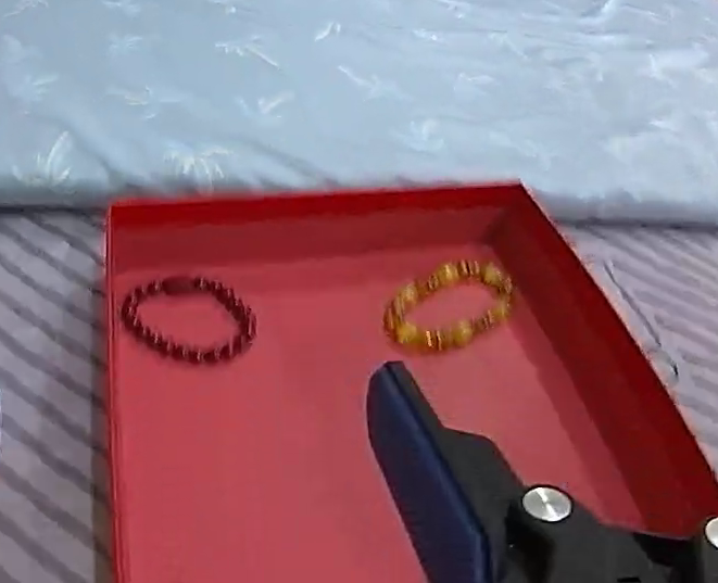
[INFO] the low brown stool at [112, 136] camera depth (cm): no low brown stool in view
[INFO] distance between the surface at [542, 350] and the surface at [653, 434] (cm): 8.7
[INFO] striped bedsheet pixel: [3, 316]
